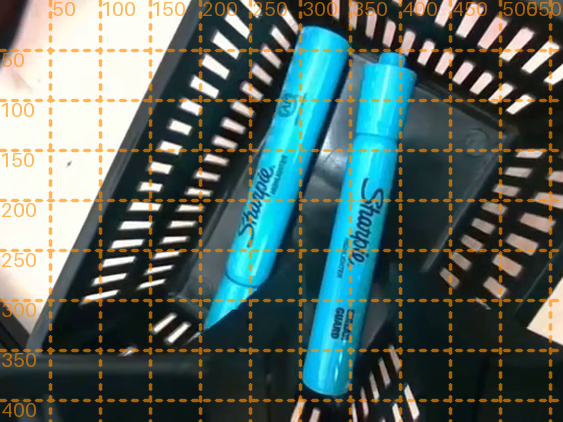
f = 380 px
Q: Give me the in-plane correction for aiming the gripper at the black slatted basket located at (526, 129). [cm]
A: Right 6.3 centimetres, then up 3.8 centimetres
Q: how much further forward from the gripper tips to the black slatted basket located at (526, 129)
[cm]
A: 3.7 centimetres
